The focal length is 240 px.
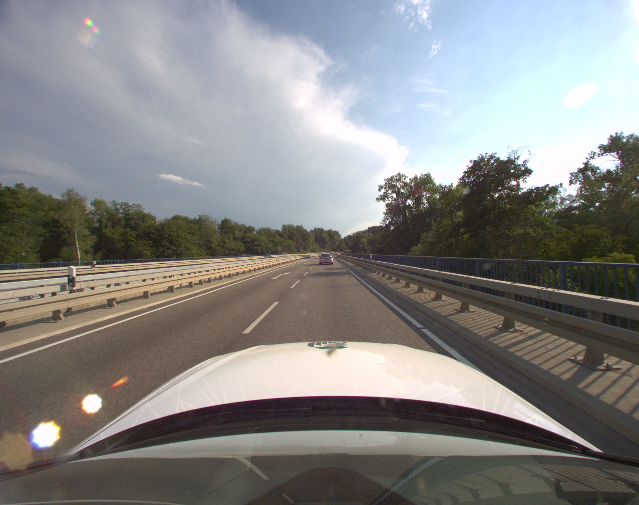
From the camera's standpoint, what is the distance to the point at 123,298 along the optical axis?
7.99m

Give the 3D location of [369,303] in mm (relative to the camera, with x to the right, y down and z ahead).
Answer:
(1339, 1520, 6980)

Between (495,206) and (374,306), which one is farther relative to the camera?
(495,206)

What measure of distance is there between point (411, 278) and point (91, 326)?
28.7 feet

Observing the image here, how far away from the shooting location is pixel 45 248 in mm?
59328

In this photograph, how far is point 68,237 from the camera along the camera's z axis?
58.1 m

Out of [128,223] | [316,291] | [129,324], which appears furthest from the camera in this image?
[128,223]

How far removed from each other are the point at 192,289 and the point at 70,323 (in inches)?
181

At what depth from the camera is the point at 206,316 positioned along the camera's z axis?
587cm

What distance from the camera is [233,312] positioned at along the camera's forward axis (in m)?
6.24

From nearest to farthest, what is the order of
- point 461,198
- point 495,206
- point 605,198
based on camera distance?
point 495,206, point 461,198, point 605,198

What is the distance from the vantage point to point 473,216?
82.3 ft

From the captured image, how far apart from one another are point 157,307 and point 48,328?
2.27 meters

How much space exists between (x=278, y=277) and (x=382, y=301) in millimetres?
8712

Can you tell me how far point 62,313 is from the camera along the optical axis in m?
5.52

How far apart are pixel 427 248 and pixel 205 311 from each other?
30.3 m

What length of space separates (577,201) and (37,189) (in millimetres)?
103138

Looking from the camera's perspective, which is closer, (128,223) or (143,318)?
(143,318)

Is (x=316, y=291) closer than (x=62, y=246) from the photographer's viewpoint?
Yes

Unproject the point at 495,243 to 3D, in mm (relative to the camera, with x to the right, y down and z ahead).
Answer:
(13583, -633, 18936)

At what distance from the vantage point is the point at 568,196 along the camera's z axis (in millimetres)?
38858

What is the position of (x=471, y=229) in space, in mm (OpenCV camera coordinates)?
(15208, -2197, 24587)

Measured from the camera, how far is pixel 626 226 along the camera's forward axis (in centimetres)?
3483
